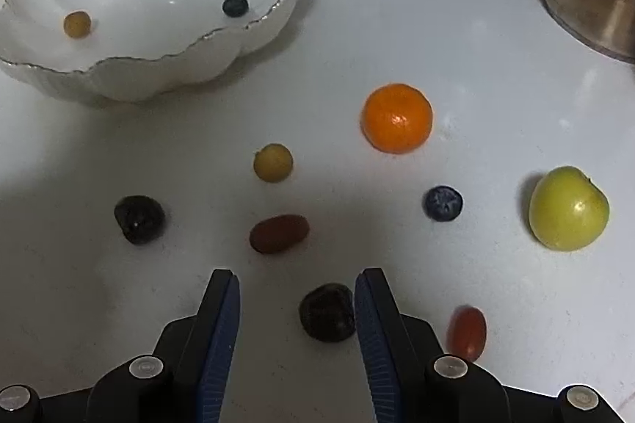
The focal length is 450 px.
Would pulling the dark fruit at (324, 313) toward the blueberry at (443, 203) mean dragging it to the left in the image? No.
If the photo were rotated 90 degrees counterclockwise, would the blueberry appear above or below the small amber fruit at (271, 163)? Above.
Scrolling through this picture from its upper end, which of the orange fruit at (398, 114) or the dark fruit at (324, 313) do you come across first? The orange fruit.
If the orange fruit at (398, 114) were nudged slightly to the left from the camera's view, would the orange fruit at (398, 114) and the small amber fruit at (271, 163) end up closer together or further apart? Closer together.
